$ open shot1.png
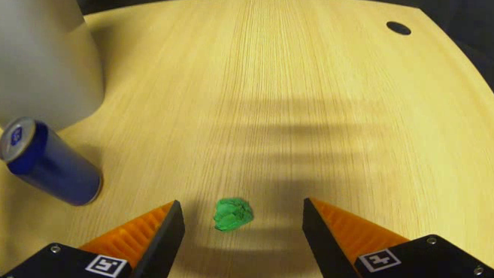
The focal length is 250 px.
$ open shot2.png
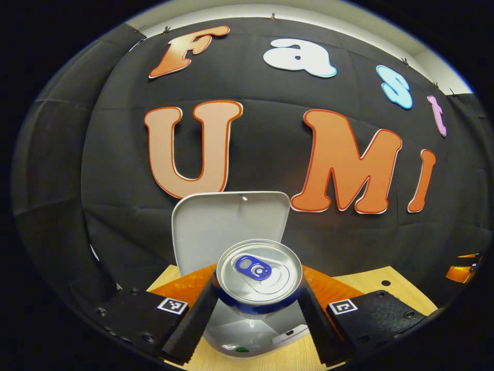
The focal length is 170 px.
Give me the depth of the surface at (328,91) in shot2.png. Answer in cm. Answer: Maybe 37.3 cm.
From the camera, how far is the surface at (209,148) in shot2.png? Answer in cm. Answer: About 41.9 cm from the camera.
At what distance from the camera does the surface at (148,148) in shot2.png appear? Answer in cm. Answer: It's roughly 45.8 cm from the lens.
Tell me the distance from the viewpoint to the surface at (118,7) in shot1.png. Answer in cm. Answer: Around 45.9 cm.
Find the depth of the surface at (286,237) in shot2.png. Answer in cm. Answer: Close to 48.9 cm.
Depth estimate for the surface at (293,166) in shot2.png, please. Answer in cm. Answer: Close to 42.3 cm.
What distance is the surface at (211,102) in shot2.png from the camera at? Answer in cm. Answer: It's roughly 38.2 cm from the lens.
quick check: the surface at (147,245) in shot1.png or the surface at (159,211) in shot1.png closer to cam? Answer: Going with the surface at (147,245) in shot1.png.
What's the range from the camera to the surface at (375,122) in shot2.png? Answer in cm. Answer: Approximately 37.1 cm.
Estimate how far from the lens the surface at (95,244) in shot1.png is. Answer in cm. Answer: 9.2 cm from the camera.
